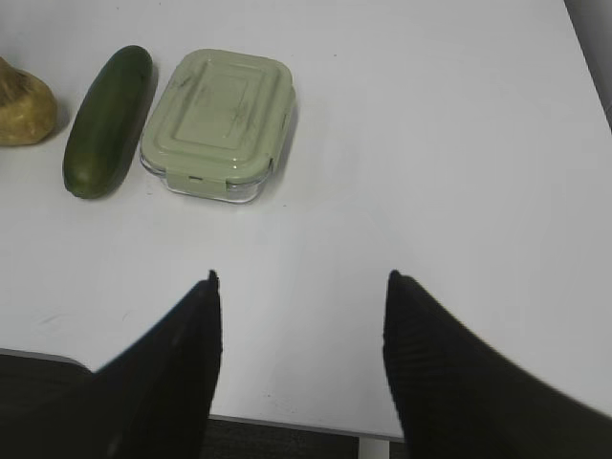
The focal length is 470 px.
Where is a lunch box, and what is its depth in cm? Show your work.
Pixel: (219, 124)
Edges: (155, 108), (287, 141)
Size in pixels = sqrt((287 - 155)**2 + (141 - 108)**2) = 136 px
True size ~ 11.1 cm
Distance from the camera = focal length * true size / size in pixels = 470 * 11.1 / 136 = 38.4 cm
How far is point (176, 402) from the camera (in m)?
0.08
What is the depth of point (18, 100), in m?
0.39
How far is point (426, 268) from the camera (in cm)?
38.5
